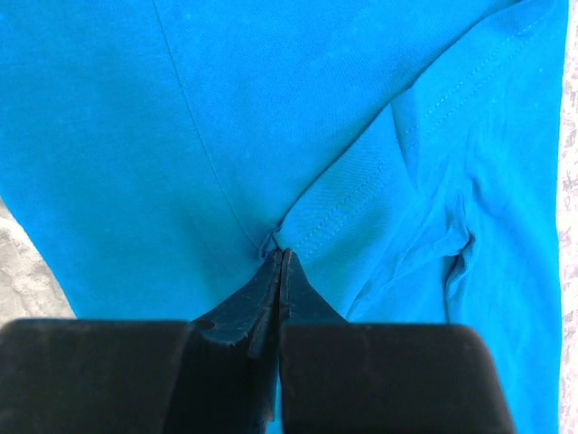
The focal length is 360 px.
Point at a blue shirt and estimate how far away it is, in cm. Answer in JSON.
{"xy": [366, 136], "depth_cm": 14.4}
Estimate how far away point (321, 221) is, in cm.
14.8
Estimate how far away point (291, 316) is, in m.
0.08
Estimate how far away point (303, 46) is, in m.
0.13
